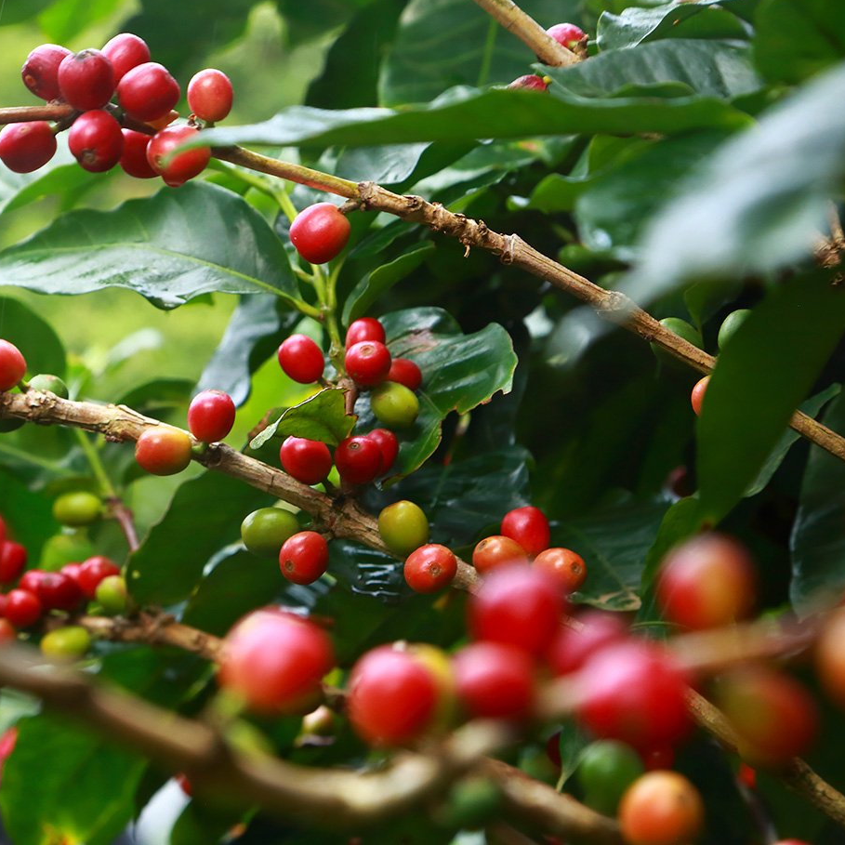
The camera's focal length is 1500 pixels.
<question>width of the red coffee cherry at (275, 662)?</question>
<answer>1.4 cm</answer>
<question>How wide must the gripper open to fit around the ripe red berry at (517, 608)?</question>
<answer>1.3 cm</answer>
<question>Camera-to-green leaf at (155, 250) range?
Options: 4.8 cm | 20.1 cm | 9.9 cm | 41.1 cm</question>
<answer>41.1 cm</answer>
